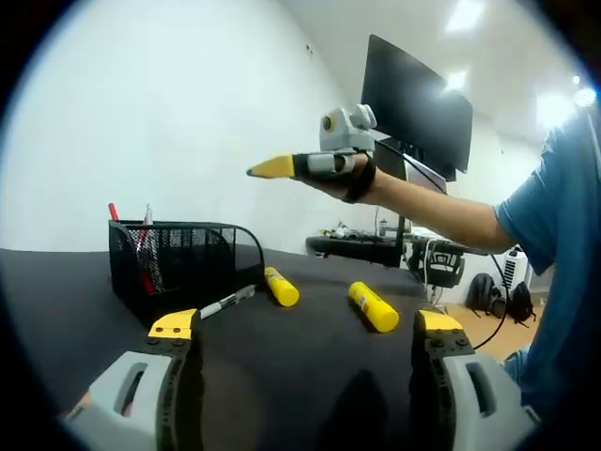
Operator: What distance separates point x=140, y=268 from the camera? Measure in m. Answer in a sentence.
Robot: I'd say 0.166 meters.
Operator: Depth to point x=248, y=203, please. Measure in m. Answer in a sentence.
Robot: That's 0.870 meters.
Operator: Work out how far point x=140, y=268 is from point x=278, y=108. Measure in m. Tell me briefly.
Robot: Straight line: 1.056 meters.
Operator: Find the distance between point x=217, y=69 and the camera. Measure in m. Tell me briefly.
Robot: 0.564 meters.
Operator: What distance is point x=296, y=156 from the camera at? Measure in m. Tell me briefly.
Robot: Depth: 0.225 meters.
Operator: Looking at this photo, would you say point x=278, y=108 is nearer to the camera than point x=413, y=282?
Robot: No
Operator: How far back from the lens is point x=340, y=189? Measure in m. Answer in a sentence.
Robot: Point x=340, y=189 sits about 0.303 meters away.
